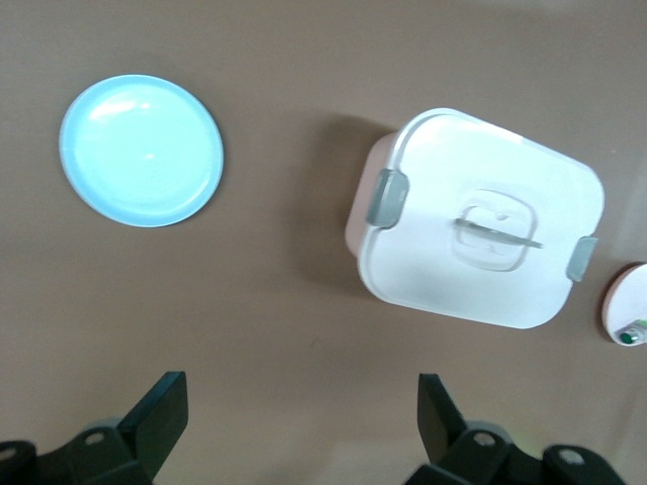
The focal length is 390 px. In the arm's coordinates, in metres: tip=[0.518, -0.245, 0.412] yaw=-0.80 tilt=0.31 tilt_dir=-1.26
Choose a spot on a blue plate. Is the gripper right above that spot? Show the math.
Blue plate: at (140, 143)
Going straight down, the gripper lands at: (238, 230)
Offset right in the picture ≈ -0.114 m
Offset up in the picture ≈ 0.121 m
Picture right, in the arm's axes = (cos(yaw), sin(yaw)) = (cos(-0.80), sin(-0.80)) = (0.697, -0.717)
Picture up, in the arm's axes = (-sin(yaw), cos(yaw)) = (0.717, 0.697)
Move = offset right × picture right + offset up × picture up = -0.114 × (0.697, -0.717) + 0.121 × (0.717, 0.697) = (0.007, 0.166) m
Target = tip + move = (0.518, -0.245) + (0.007, 0.166) = (0.525, -0.079) m
Length of the move = √(0.007² + 0.166²) = 0.166 m
Lined up (within 0.02 m)? 0.166 ≥ 0.02, so no
